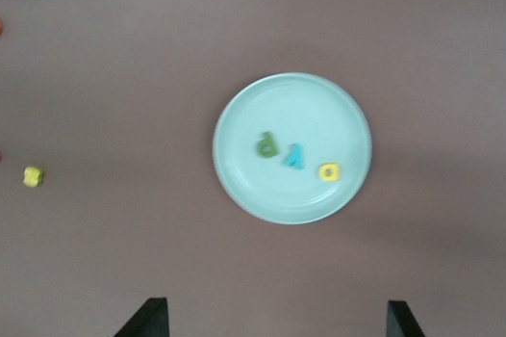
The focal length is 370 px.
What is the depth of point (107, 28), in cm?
45.3
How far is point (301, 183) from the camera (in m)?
0.51
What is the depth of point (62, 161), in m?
0.50
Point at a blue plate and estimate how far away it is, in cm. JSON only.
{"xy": [293, 138], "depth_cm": 48.9}
